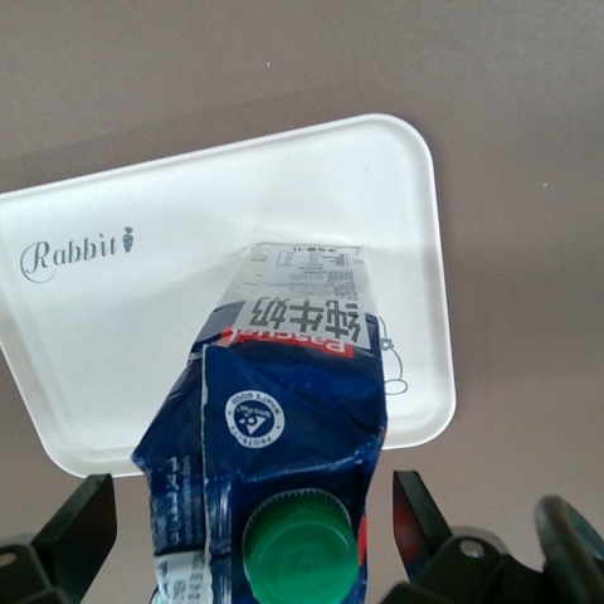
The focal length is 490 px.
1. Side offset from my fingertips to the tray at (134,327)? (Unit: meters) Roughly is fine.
0.09 meters to the left
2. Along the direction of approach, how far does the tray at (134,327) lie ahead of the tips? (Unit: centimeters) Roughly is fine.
17 centimeters
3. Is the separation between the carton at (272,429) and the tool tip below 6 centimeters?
yes
